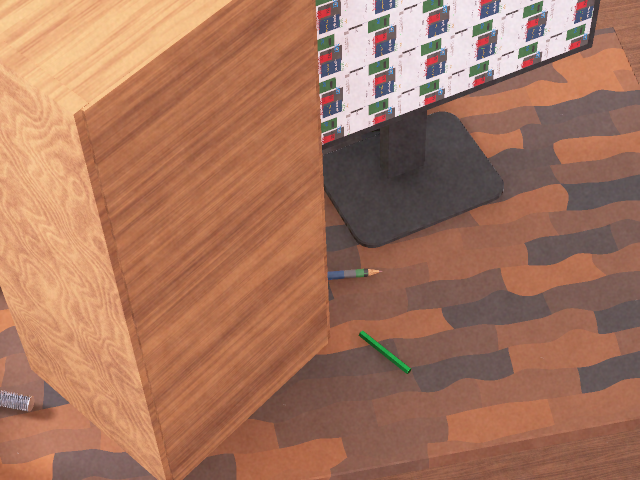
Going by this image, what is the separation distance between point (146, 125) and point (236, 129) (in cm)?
13.3

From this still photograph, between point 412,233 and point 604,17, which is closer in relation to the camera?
point 412,233

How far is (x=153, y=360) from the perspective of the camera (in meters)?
1.424

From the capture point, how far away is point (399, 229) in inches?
72.14

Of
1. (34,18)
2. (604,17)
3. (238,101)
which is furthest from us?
(604,17)

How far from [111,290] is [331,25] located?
45.2 centimetres

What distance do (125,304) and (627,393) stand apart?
0.670 meters

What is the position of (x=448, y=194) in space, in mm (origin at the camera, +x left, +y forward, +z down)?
(-171, 1865, -60)

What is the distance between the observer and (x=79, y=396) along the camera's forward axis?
1649mm

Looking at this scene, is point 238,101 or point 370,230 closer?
point 238,101

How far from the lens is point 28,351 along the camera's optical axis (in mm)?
1686

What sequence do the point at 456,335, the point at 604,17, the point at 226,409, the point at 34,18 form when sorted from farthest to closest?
the point at 604,17 > the point at 456,335 > the point at 226,409 > the point at 34,18

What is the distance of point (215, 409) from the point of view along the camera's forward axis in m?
1.599

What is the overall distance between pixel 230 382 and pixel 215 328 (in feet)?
0.399

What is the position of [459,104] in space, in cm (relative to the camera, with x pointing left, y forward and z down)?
(-19.6, 197.4, -19.1)

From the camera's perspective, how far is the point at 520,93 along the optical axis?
198.4cm

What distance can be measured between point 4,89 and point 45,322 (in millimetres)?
428

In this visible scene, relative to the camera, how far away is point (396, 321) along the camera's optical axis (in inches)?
69.22

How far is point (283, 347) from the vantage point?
64.88 inches

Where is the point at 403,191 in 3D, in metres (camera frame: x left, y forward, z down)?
(-0.111, 1.870, -0.065)

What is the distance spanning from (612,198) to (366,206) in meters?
0.328

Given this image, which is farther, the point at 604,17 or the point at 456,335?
the point at 604,17

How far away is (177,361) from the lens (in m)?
1.465
